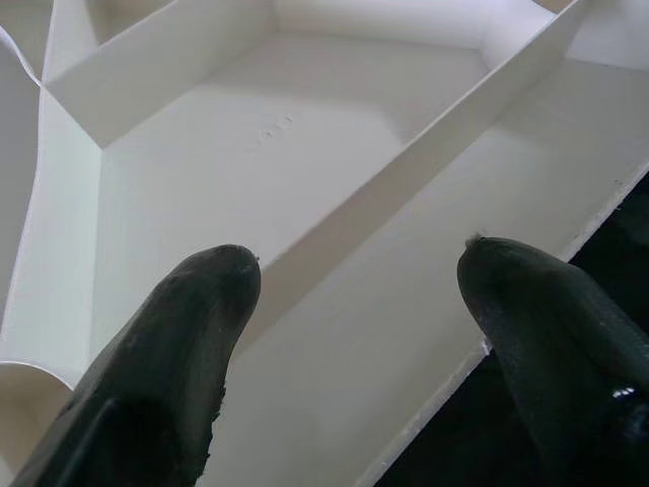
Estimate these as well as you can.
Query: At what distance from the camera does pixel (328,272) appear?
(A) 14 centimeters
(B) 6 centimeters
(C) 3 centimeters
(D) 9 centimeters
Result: (A) 14 centimeters
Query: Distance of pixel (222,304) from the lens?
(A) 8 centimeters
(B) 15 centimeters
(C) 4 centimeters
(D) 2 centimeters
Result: (A) 8 centimeters
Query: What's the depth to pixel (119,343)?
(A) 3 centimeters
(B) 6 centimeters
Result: (B) 6 centimeters
